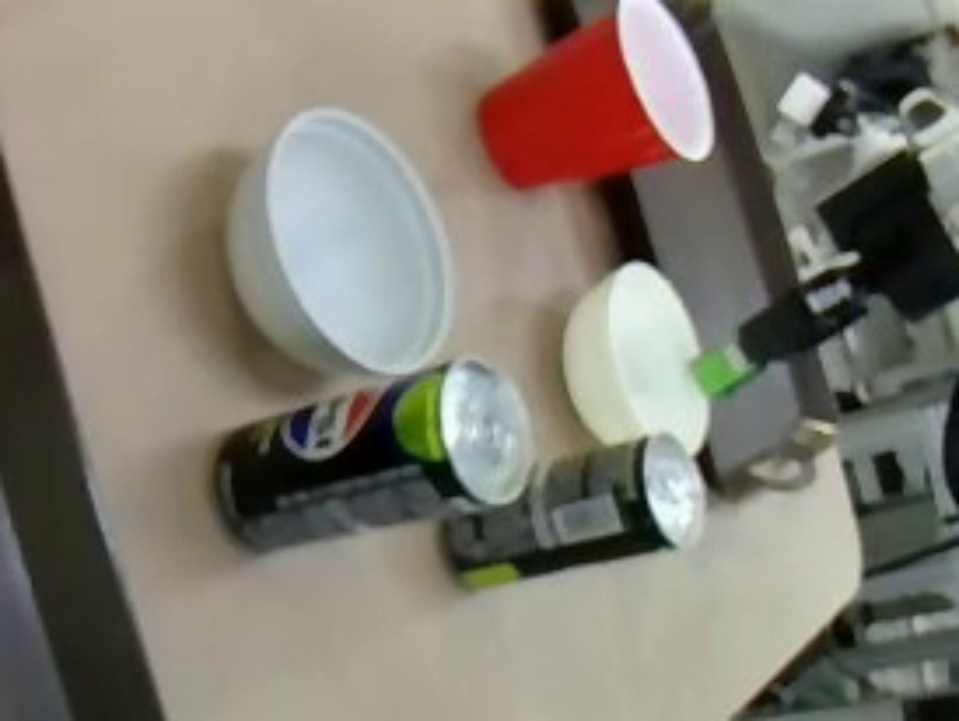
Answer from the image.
Find the true width of the dark can at pixel (435, 442). Roughly is fine.
Answer: approximately 0.05 m
Let me know the depth of the dark can at pixel (435, 442). Roughly is fine.
Answer: approximately 0.44 m
How far away from the viewer does the white bowl at pixel (341, 274) sit? Roughly is fine.
Answer: approximately 0.57 m
